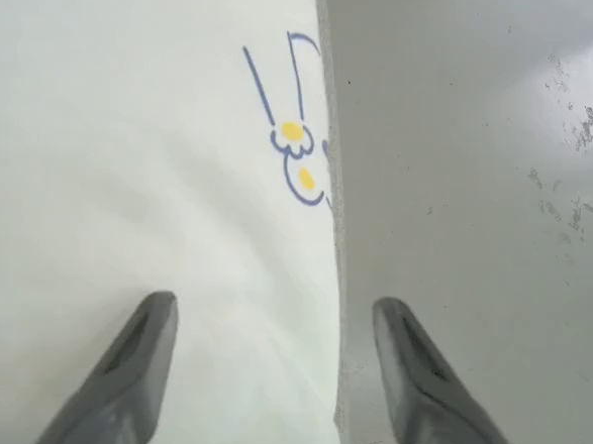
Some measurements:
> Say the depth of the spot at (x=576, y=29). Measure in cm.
106.5 centimeters
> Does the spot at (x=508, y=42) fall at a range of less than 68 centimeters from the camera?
no
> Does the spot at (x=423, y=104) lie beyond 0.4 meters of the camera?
yes
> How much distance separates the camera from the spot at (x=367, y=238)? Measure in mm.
704 millimeters
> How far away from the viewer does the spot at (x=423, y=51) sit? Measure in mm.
817 millimeters
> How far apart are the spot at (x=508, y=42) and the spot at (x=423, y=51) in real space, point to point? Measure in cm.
20.9 centimeters
